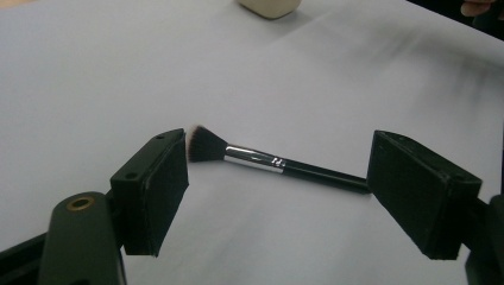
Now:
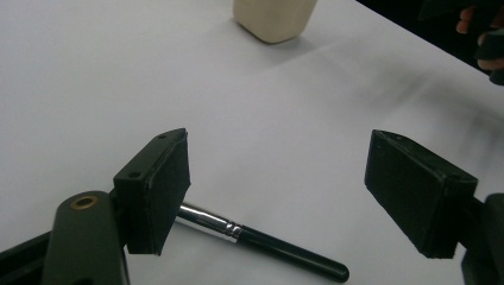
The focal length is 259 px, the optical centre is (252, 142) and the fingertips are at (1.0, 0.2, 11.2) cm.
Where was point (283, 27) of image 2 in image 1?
[282, 2]
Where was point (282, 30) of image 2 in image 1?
[281, 4]
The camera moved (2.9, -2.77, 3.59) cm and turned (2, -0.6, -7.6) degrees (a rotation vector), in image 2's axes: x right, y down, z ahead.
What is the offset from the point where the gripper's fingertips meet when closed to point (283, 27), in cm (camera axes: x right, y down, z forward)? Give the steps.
Same point in image 1: (282, 2)
Lens distortion: small
Without the rotation = (282, 2) rotated by (-2, 0.6, 7.6) degrees = (302, 18)
Parallax in x = 302 - 283 = 19 px
Pixels from centre = 302 - 252 = 50 px
Depth = (focal length * move right - pixels from centre * move ahead) / parallax = (259 * 2.9 - 50 * 3.59) / 19 = (751.1 - 179.5) / 19 = 571.6 / 19 = 30.1 cm
Right of the camera = (x - centre x) * depth / focal length = (283 - 252) * 30.1 / 259 = 3.6 cm
Down from the camera = (y - centre y) * depth / focal length = (27 - 142) * 30.1 / 259 = -13.4 cm
From the fingertips = (right, down, depth) - fingertips = (3.6, -13.4, 30.1) - (1.0, 0.2, 11.2) = (2.6, -13.6, 18.9) cm
Between the fingers? no
